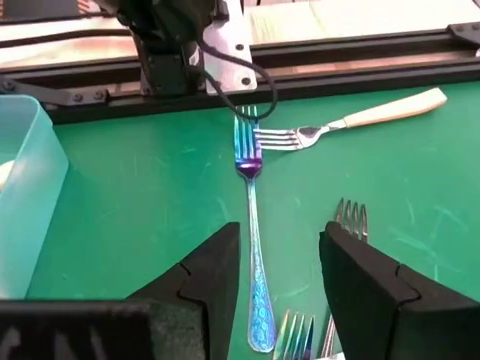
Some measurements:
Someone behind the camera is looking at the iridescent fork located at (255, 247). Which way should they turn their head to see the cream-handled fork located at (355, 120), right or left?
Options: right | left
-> right
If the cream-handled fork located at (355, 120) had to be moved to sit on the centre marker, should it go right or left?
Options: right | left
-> left
